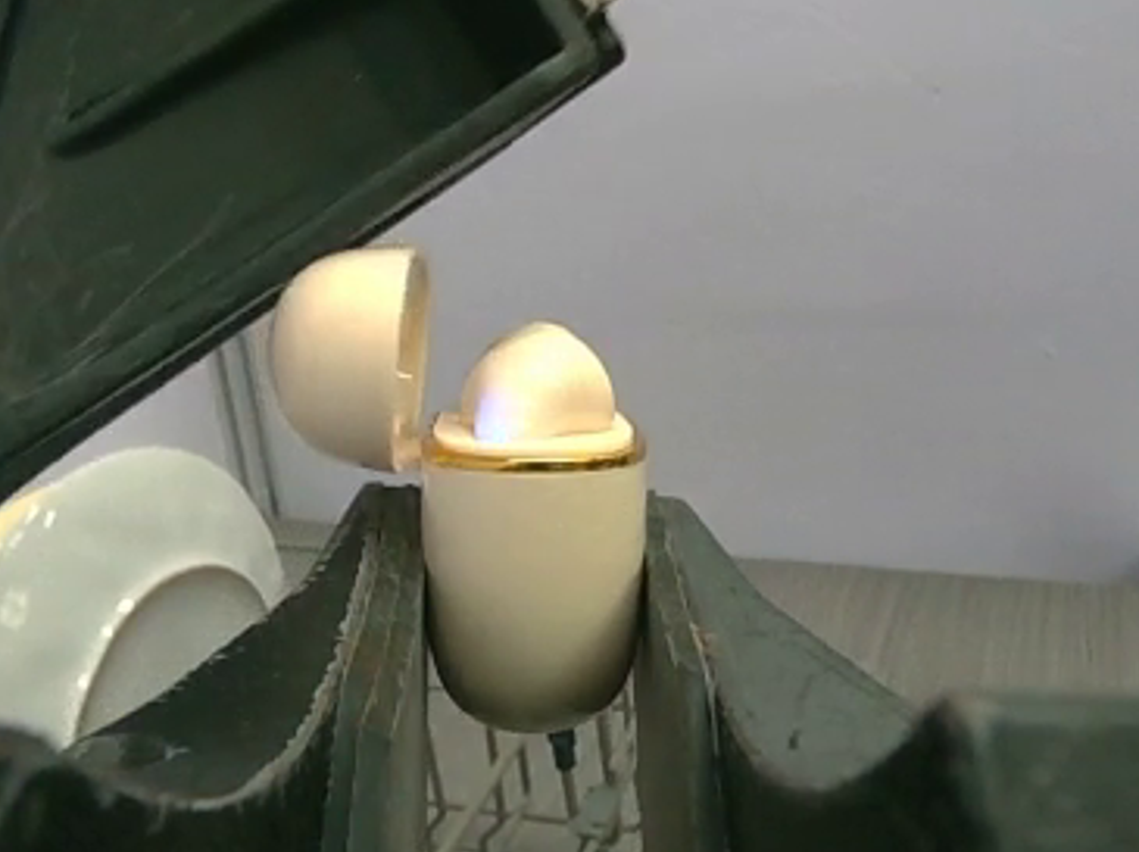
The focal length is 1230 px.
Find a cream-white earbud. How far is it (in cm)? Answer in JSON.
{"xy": [538, 463], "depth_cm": 11.3}
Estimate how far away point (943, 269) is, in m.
0.788
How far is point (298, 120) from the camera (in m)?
0.132
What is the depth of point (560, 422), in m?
0.115
